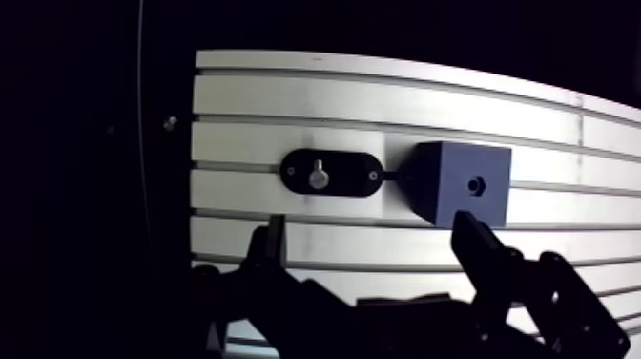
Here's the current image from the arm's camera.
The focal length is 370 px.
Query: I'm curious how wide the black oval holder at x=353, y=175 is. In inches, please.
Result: 1.7 in
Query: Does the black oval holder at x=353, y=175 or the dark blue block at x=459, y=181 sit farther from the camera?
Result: the black oval holder
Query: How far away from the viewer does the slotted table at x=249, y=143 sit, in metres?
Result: 0.371 m
